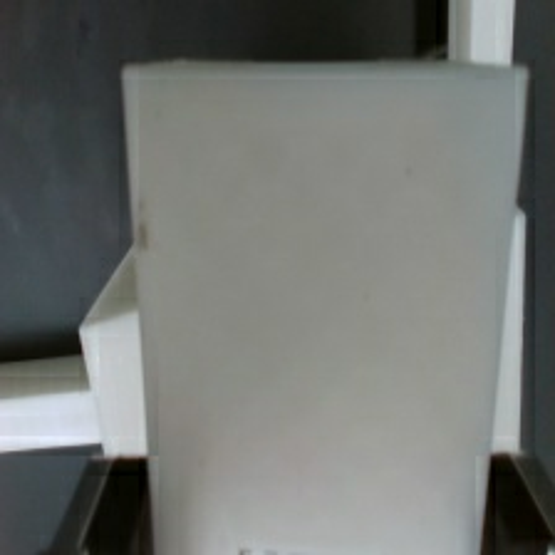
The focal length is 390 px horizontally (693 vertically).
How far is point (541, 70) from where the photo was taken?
222 millimetres

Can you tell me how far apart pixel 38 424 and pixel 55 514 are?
5.5cm

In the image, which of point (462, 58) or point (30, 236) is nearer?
point (462, 58)

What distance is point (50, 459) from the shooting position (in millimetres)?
273

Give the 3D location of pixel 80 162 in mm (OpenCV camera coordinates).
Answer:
(-121, -38, 238)

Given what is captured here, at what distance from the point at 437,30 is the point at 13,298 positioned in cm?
27.6

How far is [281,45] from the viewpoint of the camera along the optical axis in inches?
8.76

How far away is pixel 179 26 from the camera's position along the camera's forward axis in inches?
8.73

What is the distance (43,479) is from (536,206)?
0.341 m

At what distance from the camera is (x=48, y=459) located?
27.3 cm

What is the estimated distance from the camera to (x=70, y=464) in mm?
274

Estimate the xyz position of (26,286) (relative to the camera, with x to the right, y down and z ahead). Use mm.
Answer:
(-164, 5, 253)

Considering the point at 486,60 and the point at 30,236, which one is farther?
the point at 30,236

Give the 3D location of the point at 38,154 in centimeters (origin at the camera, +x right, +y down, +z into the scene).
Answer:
(-14.7, -4.0, 23.7)

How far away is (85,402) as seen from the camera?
0.247 meters

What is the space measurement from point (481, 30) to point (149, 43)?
0.576 ft

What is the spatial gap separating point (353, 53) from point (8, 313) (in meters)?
0.237

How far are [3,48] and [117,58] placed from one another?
6.7cm

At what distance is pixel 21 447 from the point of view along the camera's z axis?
0.251 meters

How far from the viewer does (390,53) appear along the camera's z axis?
0.729ft

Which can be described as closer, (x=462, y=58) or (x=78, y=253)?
(x=462, y=58)
